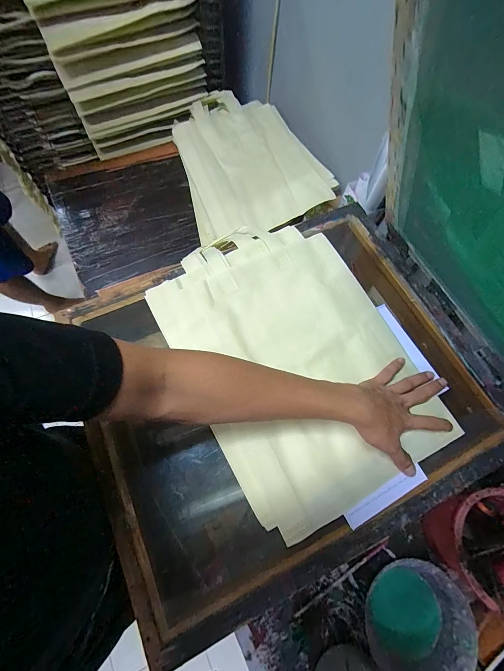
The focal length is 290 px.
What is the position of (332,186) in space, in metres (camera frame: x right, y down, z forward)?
(0.211, -0.390, 0.750)

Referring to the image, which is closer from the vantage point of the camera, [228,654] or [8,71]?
[8,71]

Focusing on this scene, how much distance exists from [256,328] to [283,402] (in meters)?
0.175

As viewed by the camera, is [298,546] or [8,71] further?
[8,71]

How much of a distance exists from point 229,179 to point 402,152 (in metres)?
0.574

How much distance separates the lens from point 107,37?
2.440 ft

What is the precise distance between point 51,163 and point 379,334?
1184 mm

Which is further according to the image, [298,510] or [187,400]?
[298,510]

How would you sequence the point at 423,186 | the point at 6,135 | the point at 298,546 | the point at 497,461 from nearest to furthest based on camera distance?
the point at 423,186 < the point at 298,546 < the point at 497,461 < the point at 6,135

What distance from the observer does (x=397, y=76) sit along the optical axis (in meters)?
0.240

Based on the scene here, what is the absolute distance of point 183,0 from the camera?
738mm

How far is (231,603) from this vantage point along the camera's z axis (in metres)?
0.347

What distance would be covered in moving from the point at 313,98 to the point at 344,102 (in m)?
0.109

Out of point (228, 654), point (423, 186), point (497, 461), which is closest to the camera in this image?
point (423, 186)

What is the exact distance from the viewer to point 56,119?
2.922 ft

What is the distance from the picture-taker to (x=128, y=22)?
28.78 inches

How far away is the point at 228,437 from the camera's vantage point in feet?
1.321

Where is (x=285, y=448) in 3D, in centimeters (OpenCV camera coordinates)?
(4.7, 15.8, 40.1)

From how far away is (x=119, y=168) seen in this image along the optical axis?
83.7cm

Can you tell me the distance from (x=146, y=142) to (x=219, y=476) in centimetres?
110.1

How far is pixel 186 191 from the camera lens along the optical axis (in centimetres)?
79.3

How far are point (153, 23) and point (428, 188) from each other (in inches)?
35.97

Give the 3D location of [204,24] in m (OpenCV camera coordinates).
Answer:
(-0.130, -0.854, 0.789)
